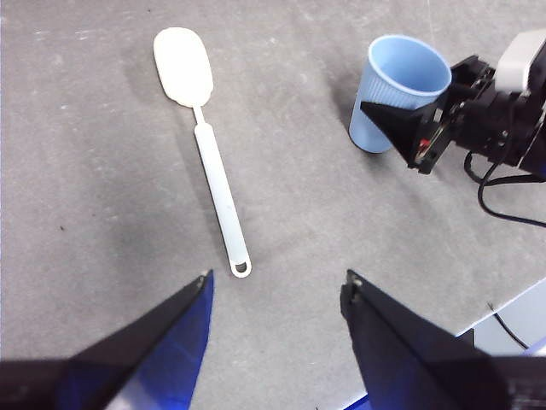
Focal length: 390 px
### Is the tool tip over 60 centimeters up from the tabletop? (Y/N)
N

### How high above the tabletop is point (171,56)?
4.7 centimeters

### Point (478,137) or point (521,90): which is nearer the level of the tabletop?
point (478,137)

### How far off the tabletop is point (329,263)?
0.0 centimeters

